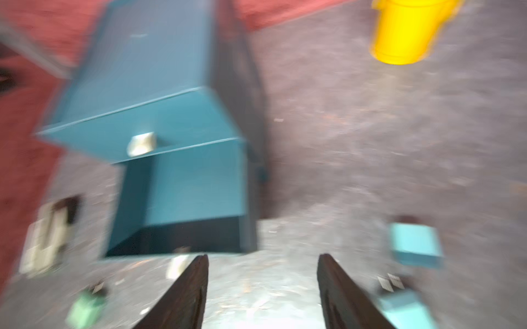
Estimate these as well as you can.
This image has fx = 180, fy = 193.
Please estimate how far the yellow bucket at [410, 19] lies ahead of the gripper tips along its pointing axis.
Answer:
28.2 cm ahead.
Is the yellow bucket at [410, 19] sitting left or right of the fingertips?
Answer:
Right, as far as I can tell.
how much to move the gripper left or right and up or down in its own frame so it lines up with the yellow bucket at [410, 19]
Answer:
Move the gripper 22.8 cm to the right and 14.3 cm up.
